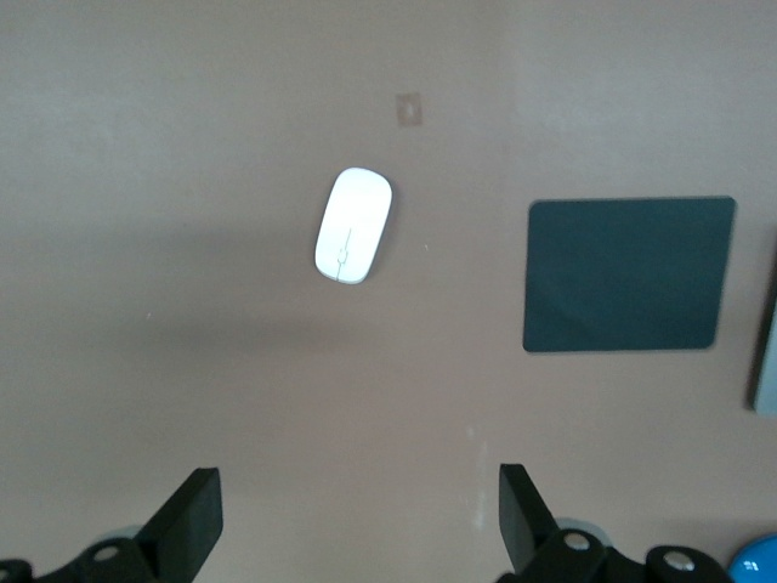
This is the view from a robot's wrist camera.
Operator: For this image, determine the depth of the white mouse. A rough figure will do.
Robot: Around 459 mm
Operator: Vertical misalignment, gripper frame, to the white mouse: how much and which way? A rough figure will do.
Robot: Up: 130 mm
Operator: Relative to my gripper, is the white mouse on the left or the right?
Robot: Left
